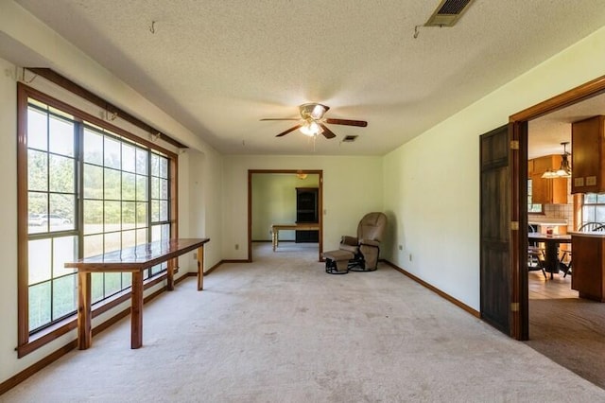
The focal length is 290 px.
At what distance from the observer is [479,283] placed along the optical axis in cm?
312

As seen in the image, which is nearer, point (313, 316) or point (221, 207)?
point (313, 316)

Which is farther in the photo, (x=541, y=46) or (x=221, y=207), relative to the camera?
(x=221, y=207)

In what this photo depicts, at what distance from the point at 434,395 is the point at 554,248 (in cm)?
456

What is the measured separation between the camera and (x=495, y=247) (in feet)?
9.31

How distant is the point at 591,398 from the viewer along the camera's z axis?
5.94ft

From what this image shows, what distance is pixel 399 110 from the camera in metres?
3.36

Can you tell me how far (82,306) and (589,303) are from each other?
560 cm

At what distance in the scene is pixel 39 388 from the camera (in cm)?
193

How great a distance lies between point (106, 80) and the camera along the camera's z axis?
2418 mm

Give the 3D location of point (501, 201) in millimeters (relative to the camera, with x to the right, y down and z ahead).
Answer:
(1899, 5, 2756)

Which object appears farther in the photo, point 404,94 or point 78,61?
point 404,94

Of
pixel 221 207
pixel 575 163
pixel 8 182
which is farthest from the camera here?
pixel 221 207

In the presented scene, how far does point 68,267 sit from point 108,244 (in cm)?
80

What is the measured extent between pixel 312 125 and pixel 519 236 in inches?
88.9

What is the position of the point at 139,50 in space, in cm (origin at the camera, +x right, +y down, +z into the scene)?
(-117, -109, 208)

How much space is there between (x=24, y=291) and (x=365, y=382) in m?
2.48

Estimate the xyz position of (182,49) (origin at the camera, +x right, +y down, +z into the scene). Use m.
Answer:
(-0.85, -1.08, 2.06)

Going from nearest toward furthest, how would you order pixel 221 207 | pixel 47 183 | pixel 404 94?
pixel 47 183 < pixel 404 94 < pixel 221 207

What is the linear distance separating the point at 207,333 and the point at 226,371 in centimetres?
72

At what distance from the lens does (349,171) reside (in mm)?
6371

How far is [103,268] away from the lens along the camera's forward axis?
240 centimetres

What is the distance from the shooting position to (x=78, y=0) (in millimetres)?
1575
